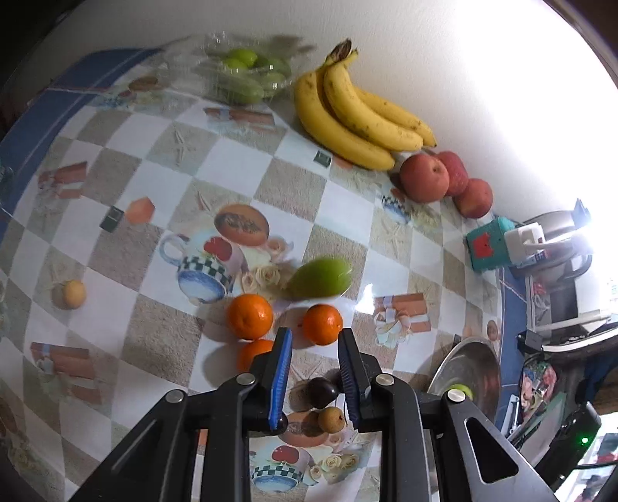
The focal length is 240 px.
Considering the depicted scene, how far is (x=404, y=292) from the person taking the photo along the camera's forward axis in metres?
0.267

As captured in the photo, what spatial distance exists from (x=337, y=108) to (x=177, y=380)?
0.326m

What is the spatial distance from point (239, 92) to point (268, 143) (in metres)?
0.086

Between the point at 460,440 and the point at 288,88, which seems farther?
the point at 288,88

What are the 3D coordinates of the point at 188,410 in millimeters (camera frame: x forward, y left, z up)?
(59, 40, -44)

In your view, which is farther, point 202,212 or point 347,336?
point 202,212

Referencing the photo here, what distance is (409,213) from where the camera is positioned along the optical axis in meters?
0.304

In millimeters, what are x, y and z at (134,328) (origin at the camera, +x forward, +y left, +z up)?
(154, 150, -48)

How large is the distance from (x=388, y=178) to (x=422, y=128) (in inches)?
3.83

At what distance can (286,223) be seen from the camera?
9.02 inches

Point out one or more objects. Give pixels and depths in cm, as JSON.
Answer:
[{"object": "tablecloth", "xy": [240, 170], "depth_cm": 22.1}]

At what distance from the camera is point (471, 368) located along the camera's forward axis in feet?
0.963

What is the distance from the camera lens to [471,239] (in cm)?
34.6

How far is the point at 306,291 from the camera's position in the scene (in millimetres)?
197

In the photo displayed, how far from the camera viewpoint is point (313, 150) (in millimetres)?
264

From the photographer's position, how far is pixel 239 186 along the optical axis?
0.218 metres

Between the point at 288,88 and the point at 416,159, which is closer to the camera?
the point at 288,88

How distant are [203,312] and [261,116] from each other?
0.247 m
